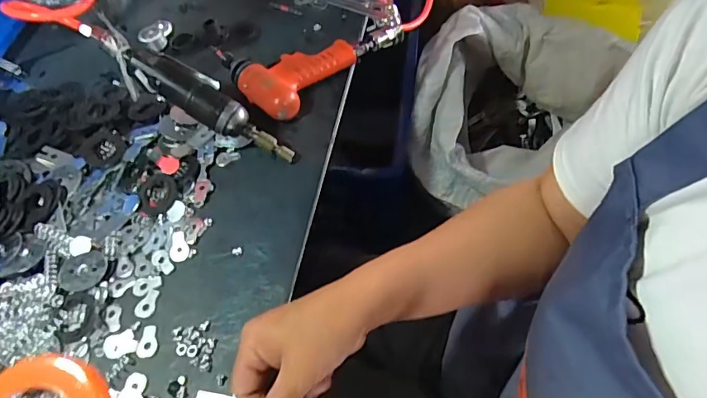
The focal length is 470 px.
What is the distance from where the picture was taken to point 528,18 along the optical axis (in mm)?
747

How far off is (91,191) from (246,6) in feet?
1.168

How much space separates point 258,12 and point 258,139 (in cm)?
26.2

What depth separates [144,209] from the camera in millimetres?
509

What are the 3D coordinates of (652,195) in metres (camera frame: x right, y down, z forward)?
(0.145, -0.002, 0.233)

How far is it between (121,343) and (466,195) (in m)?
0.525

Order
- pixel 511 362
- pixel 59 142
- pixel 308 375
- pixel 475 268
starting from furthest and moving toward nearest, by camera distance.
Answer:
1. pixel 59 142
2. pixel 511 362
3. pixel 475 268
4. pixel 308 375

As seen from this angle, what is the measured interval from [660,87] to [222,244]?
1.284ft

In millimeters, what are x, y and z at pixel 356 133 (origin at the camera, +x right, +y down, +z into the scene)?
(7, -161, 1141)

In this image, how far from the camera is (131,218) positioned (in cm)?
50.5

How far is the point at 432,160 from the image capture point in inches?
30.49

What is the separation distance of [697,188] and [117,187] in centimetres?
52.5

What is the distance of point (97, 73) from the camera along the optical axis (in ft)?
2.163

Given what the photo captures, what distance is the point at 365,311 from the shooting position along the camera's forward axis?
0.333 meters

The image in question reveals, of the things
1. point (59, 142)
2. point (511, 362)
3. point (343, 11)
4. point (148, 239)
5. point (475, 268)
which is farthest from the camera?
point (343, 11)

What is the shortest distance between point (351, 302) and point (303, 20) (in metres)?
0.472

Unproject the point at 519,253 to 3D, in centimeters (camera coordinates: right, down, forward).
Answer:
(12.9, 4.3, 36.9)

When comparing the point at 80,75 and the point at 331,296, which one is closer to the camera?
the point at 331,296

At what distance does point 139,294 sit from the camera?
0.462 m

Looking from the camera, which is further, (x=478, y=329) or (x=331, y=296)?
(x=478, y=329)

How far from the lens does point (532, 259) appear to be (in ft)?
1.222

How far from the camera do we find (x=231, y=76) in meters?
0.589
